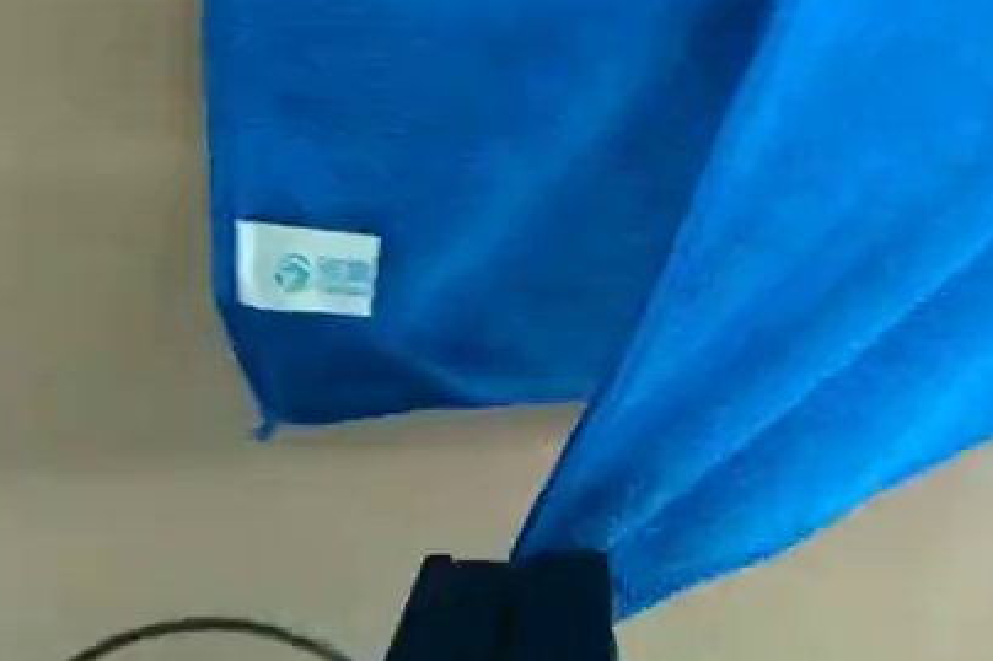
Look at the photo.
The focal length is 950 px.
spatial distance the small white tag at pixel (x=310, y=269) to the blue towel at pixel (x=763, y=72): 12.1 centimeters
the small white tag at pixel (x=310, y=269) maximum length: 3.4 centimeters
breadth of the small white tag at pixel (x=310, y=269): 2.2 centimeters
